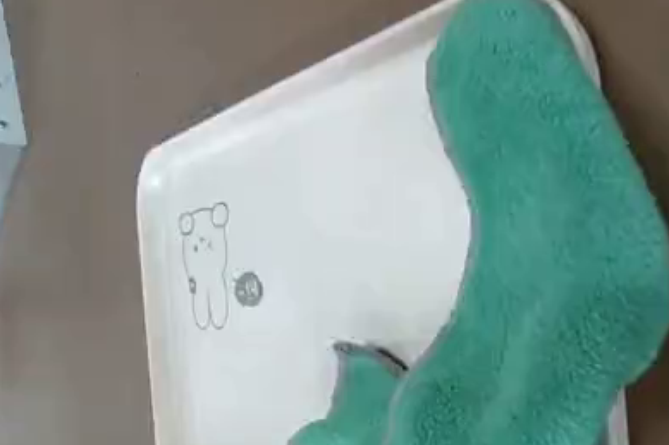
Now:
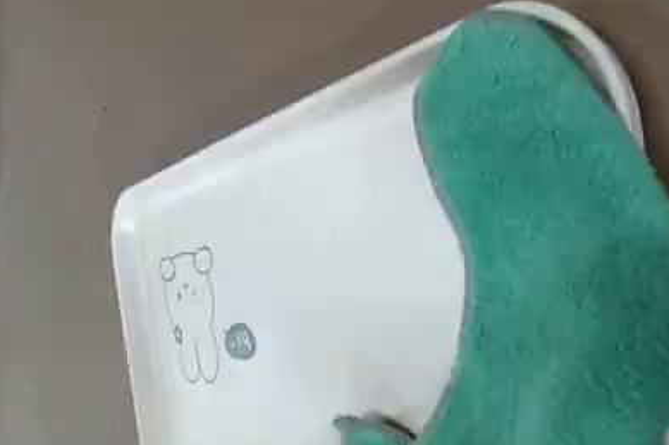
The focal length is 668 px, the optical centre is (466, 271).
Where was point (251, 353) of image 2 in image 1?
[258, 299]
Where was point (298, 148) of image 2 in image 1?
[313, 109]
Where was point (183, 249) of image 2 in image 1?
[201, 205]
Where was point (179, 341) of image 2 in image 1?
[193, 291]
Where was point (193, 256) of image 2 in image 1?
[210, 211]
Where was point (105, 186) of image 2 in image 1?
[134, 147]
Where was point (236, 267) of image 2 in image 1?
[250, 220]
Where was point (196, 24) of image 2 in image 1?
out of view
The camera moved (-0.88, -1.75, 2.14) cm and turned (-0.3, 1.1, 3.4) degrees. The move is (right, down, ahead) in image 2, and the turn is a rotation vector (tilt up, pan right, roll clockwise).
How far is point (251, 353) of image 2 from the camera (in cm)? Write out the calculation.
Match in image 1: (258, 299)
Lens distortion: small
Corrected for the turn = (258, 299) rotated by (0.3, -1.1, -3.4) degrees = (246, 308)
Parallax in y = 308 − 353 = -45 px
Pixels from centre = 308 − 271 = 37 px
Depth = (focal length × move down − pixels from centre × move ahead) / parallax = (668 × (-1.75) − 37 × 2.14) / (-45) = (-1169 − 79.18) / (-45) = -1248.18 / (-45) = 27.7 cm
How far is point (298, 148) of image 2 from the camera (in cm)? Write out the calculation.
Match in image 1: (313, 109)
Lens distortion: small
Corrected for the turn = (313, 109) rotated by (0.3, -1.1, -3.4) degrees = (290, 114)
Parallax in y = 114 − 148 = -34 px
Pixels from centre = 114 − 271 = -157 px
Depth = (focal length × move down − pixels from centre × move ahead) / parallax = (668 × (-1.75) − (-157) × 2.14) / (-34) = (-1169 − (-335.98)) / (-34) = -833.02 / (-34) = 24.5 cm
